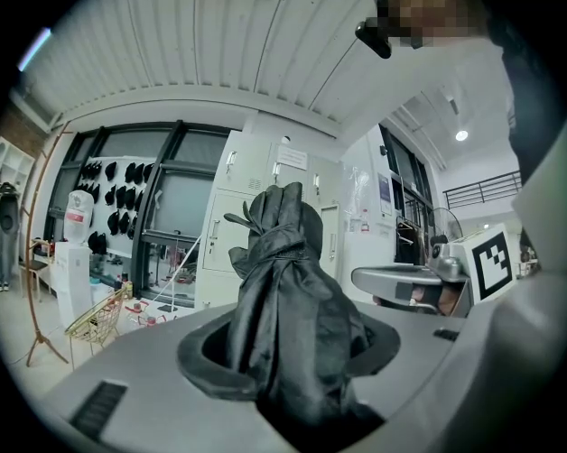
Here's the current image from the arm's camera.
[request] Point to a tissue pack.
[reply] Can't see any tissue pack
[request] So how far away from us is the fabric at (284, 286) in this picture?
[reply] 8 centimeters
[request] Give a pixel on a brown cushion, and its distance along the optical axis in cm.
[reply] No brown cushion in view
